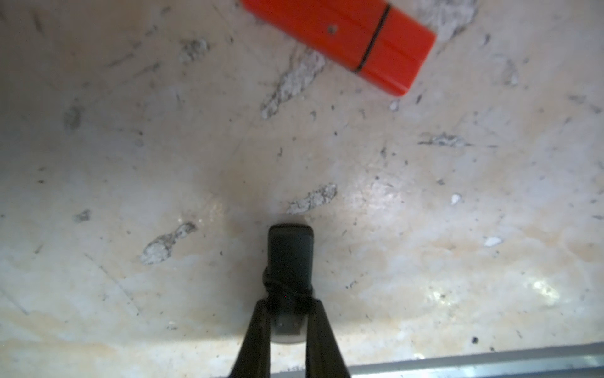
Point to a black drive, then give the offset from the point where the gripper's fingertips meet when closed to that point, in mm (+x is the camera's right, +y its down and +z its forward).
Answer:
(288, 255), offset (-2, -27, -15)

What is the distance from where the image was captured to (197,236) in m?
0.084

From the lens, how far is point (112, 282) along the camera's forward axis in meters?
0.090

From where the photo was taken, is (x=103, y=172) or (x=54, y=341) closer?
(x=103, y=172)

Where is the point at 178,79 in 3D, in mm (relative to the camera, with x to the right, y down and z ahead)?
(-36, -33, 66)

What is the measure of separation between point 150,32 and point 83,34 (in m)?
0.020

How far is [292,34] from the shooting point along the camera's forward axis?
0.060m

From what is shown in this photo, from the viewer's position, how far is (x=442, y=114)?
0.235 feet

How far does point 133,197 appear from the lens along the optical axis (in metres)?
0.079

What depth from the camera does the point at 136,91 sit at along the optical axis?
0.221ft

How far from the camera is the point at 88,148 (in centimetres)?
7.2

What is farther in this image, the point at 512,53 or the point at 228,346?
the point at 228,346

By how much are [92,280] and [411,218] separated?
13.5 centimetres

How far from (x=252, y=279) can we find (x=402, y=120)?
0.082 meters

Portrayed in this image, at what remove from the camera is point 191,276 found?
90 mm

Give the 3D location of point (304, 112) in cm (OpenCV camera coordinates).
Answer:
(0.4, -2.4, 7.0)

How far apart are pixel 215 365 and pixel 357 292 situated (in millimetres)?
80

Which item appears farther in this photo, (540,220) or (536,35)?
(540,220)
